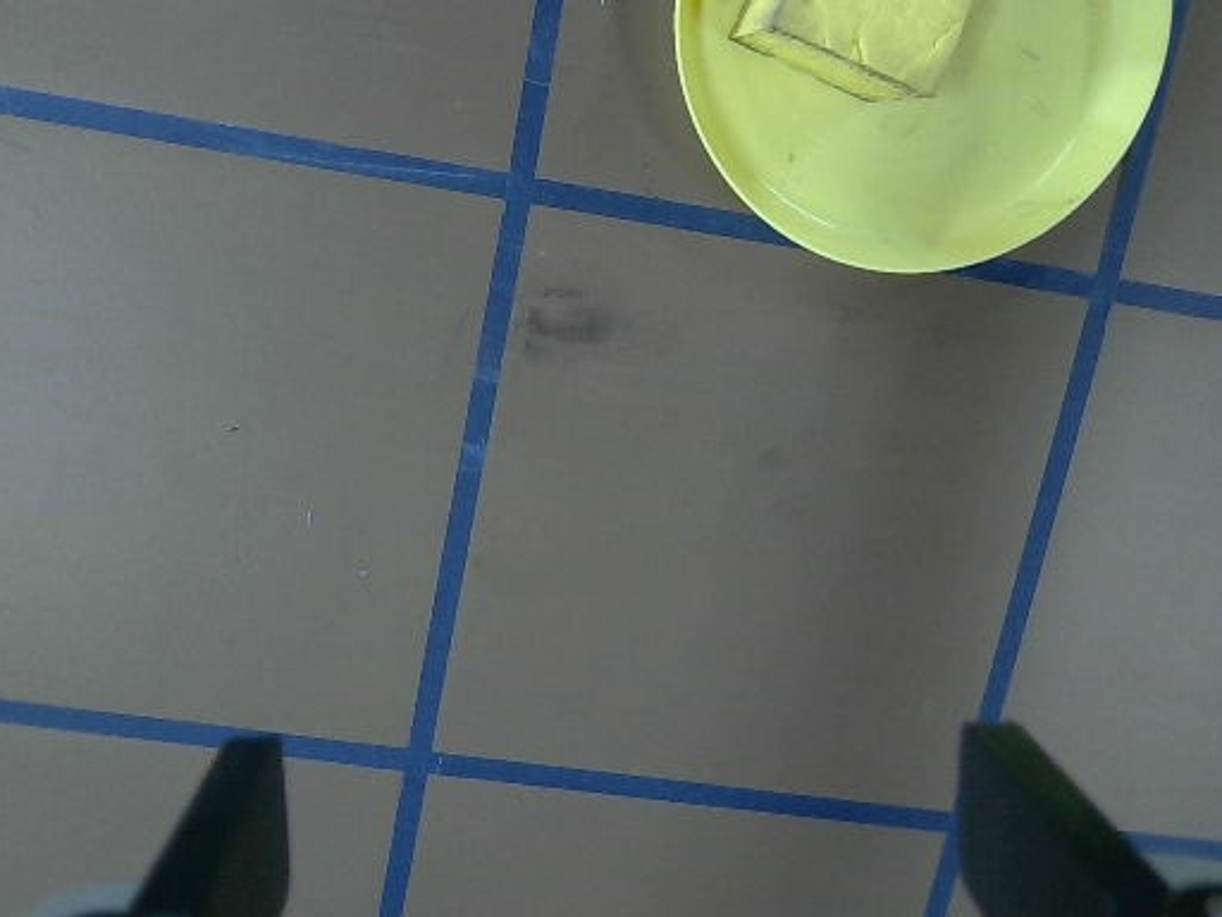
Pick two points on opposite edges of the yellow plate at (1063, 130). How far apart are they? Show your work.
Physical size ≈ 18.4 cm
Edges: (674, 22), (1170, 22)
Apparent size = 1170 - 674 = 496 px
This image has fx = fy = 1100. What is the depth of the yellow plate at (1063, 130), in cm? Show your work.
Distance from the camera = focal length * physical size / apparent size = 1100 * 18.4 / 496 = 40.8 cm
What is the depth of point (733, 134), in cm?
41.2
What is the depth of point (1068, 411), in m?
0.449
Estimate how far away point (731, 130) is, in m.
0.412
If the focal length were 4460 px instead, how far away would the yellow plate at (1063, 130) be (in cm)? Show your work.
Distance from the camera = focal length * physical size / apparent size = 4460 * 18.4 / 496 = 165.5 cm
